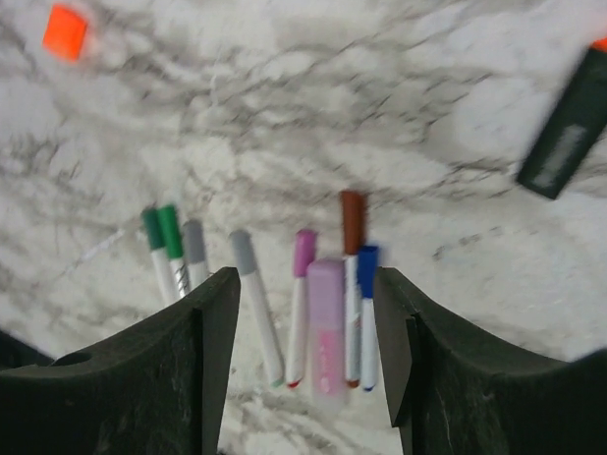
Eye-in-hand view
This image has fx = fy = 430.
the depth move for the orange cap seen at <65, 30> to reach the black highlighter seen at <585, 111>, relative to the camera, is closer
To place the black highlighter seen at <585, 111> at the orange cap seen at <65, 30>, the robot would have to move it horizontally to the left in the image.
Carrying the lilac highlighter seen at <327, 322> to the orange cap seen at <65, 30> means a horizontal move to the left in the frame.
